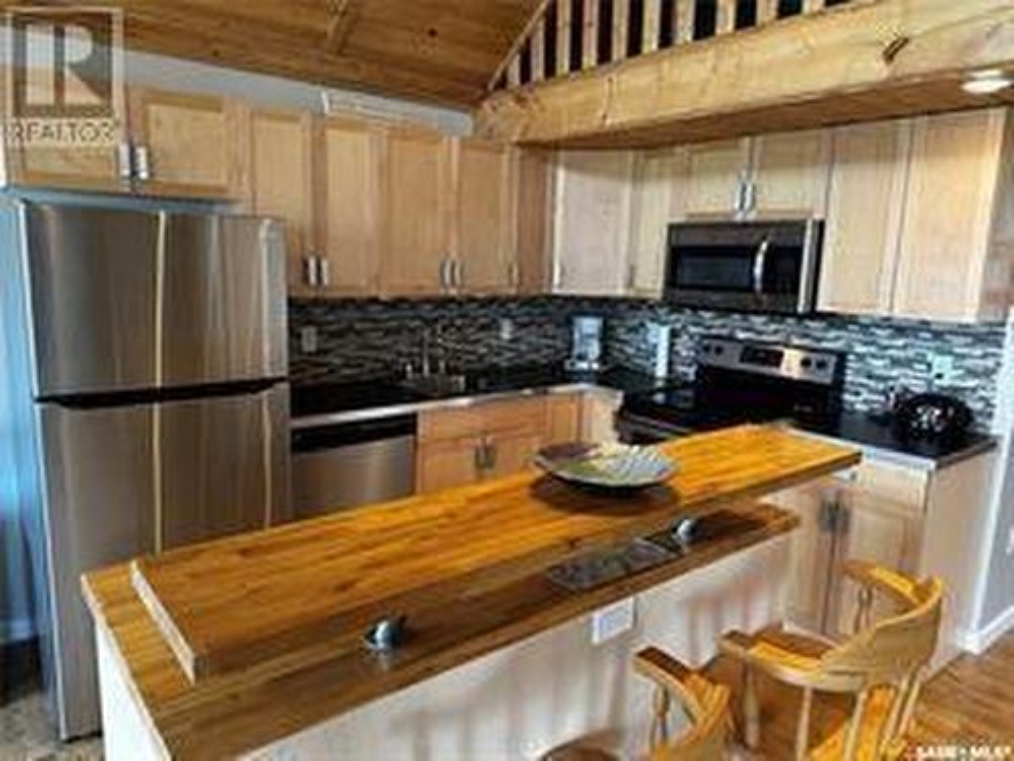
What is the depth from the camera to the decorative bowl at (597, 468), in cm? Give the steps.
Opposite edges: (537, 465), (675, 468)
True size across the line of sight ≈ 31.1 cm
Size in the image = √((675 − 537)² + (468 − 465)²) = 138 px
Focal length ≈ 710 px
Distance from the camera = focal length × true size ÷ size in the image = 710 × 31.1 ÷ 138 = 160.0 cm
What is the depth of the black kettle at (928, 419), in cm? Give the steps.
Opposite edges: (892, 415), (973, 415)
True size across the line of sight ≈ 33.1 cm
Size in the image = 973 − 892 = 81 px
Distance from the camera = focal length × true size ÷ size in the image = 710 × 33.1 ÷ 81 = 290.1 cm
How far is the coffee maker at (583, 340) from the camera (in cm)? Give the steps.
Opposite edges: (588, 315), (583, 372)
True size across the line of sight ≈ 35.6 cm
Size in the image = √((588 − 583)² + (372 − 315)²) = 57 px
Distance from the camera = focal length × true size ÷ size in the image = 710 × 35.6 ÷ 57 = 443.4 cm
